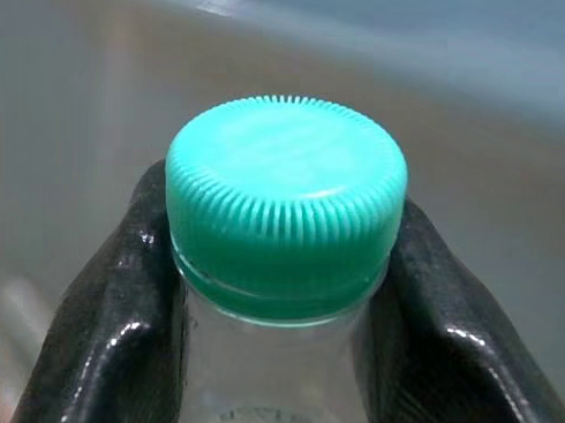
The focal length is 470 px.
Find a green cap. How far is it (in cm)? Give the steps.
Pixel: (286, 186)
Edges: (167, 209), (401, 209)
Size in the image = 401 − 167 = 234 px
Actual size ≈ 3.2 cm
Distance from the camera = focal length × actual size ÷ size in the image = 470 × 3.2 ÷ 234 = 6.4 cm
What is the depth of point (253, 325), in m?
0.065
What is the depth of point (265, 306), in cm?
6.1
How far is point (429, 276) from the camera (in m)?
0.062
